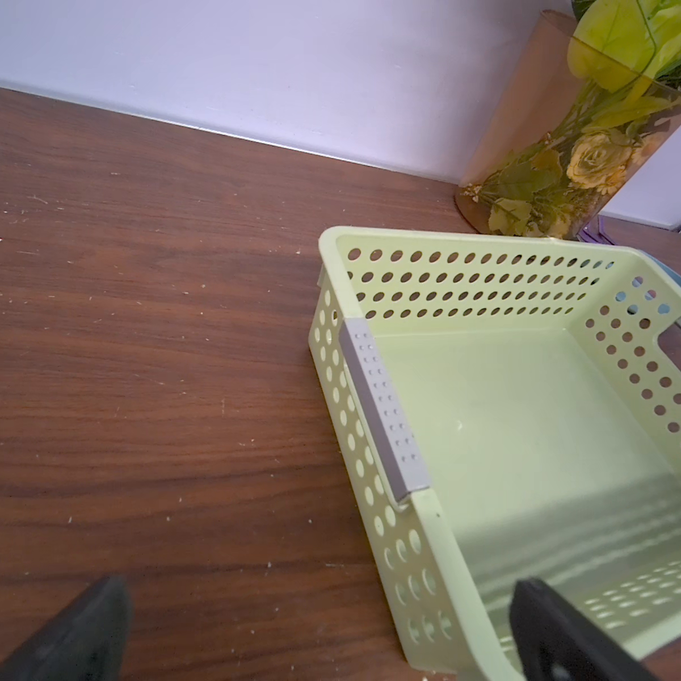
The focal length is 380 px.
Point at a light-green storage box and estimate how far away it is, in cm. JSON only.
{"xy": [539, 452], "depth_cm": 27.7}
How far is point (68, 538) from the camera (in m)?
0.17
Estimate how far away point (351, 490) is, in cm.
22.3
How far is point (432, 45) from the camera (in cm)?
39.9
